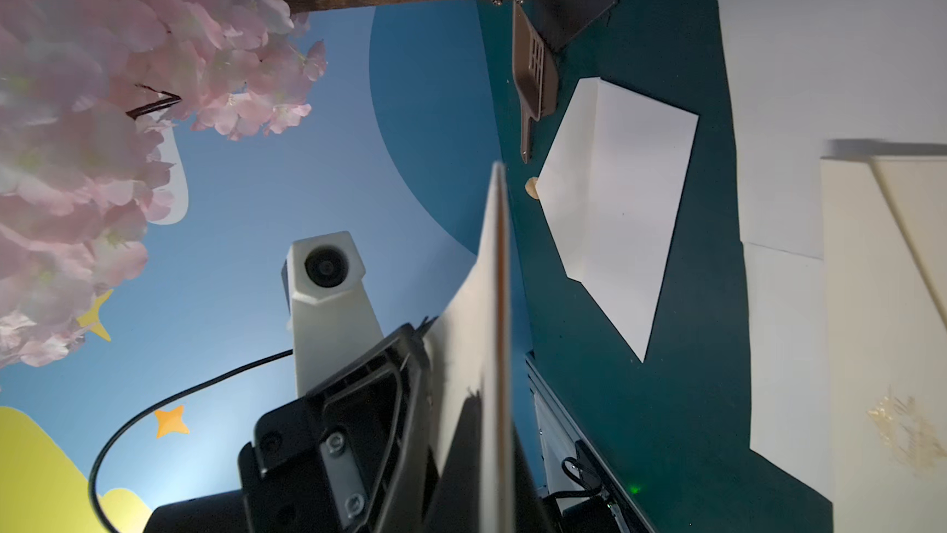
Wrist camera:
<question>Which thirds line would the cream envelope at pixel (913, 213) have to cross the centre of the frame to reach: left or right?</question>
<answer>Left</answer>
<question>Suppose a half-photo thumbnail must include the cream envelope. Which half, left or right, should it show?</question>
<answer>Right</answer>
